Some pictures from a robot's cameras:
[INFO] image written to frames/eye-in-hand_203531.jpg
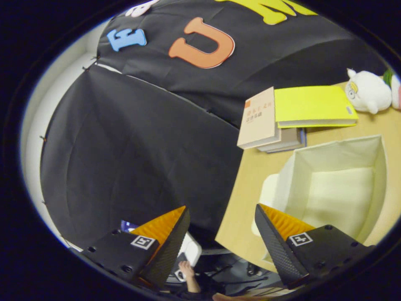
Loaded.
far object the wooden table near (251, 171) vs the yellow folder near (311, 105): The wooden table
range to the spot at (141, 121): 705 millimeters
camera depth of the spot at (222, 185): 857 millimeters
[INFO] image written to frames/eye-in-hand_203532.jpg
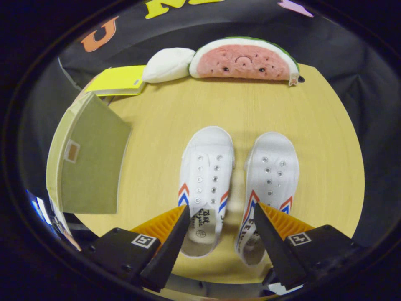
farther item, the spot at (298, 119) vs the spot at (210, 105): The spot at (210, 105)
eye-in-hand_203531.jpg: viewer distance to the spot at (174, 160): 763 millimeters
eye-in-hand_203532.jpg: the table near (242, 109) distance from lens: 274 millimeters
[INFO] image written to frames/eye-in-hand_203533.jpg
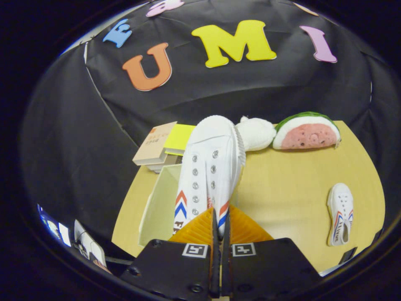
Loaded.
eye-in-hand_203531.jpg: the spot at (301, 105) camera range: 302 millimeters
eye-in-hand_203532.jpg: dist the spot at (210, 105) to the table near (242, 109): 75 millimeters
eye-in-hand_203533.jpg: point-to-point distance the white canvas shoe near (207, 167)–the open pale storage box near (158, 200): 280 millimeters
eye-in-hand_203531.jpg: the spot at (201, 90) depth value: 712 millimeters
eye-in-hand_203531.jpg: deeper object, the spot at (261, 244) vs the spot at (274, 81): The spot at (274, 81)
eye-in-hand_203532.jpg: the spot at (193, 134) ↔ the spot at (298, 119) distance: 231 millimeters
